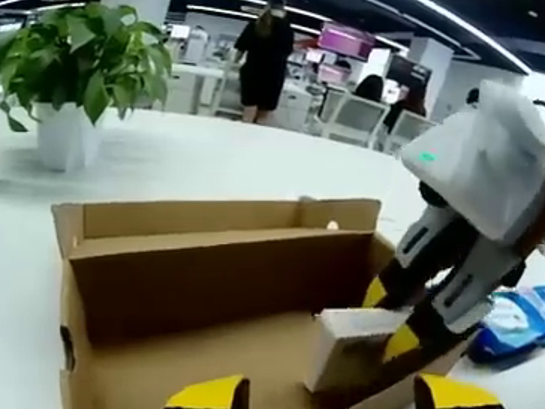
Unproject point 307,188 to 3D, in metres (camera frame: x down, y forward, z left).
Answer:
(-0.034, 0.644, -0.071)

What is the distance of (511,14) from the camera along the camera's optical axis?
2947 millimetres

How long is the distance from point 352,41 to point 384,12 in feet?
9.90

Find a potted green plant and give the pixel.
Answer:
[84,57]

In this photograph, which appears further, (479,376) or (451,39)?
(451,39)

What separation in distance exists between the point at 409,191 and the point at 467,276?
0.69m

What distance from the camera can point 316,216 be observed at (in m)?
0.42

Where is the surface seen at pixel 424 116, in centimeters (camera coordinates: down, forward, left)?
(-94.3, 287.1, -149.8)

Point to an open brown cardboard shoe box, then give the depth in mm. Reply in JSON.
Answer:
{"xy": [204, 289], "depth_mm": 253}

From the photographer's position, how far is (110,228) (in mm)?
332

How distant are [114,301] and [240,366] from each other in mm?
115

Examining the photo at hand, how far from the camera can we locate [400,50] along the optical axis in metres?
6.17

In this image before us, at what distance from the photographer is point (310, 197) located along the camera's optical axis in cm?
60.5

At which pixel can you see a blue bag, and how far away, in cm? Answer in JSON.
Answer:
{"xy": [526, 316], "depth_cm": 30.7}

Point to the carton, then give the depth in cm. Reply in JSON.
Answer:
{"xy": [339, 343], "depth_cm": 18.8}

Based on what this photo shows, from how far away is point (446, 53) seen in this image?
555.5cm

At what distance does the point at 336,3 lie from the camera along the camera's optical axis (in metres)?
5.30

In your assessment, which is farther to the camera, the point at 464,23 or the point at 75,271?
the point at 464,23

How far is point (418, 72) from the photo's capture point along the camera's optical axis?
139.78 inches

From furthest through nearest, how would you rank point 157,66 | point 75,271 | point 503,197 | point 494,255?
point 157,66 > point 75,271 > point 494,255 > point 503,197

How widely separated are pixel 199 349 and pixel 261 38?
2721 millimetres
